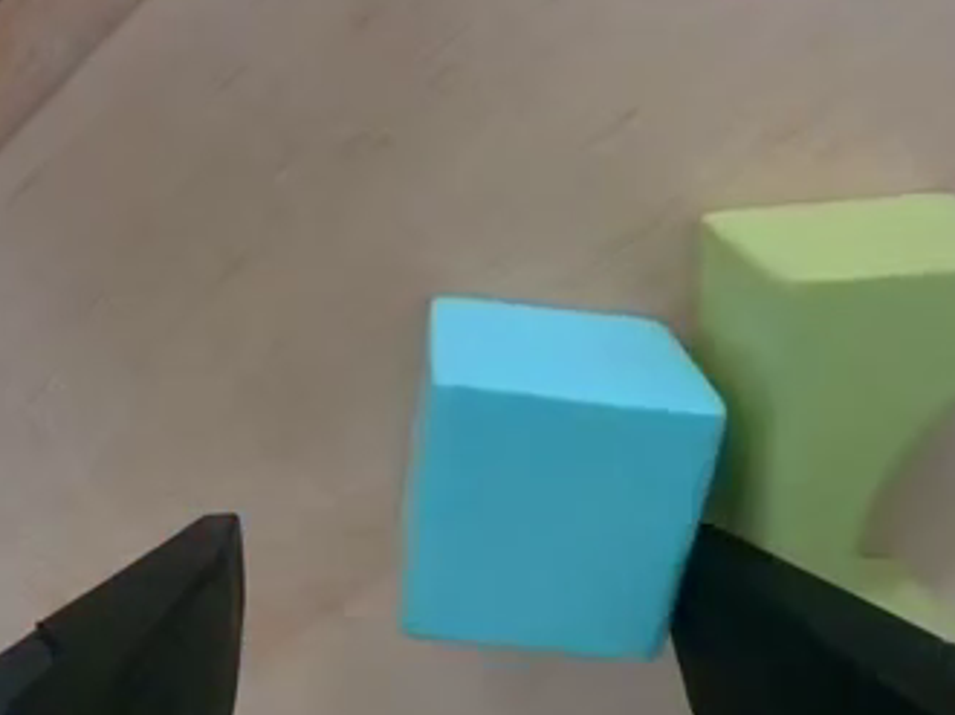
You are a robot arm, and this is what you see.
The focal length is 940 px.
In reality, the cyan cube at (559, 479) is 3.0 cm wide.
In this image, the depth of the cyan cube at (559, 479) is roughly 9.4 cm.
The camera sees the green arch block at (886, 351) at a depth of 9.2 cm.
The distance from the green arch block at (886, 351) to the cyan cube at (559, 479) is 3.4 cm.
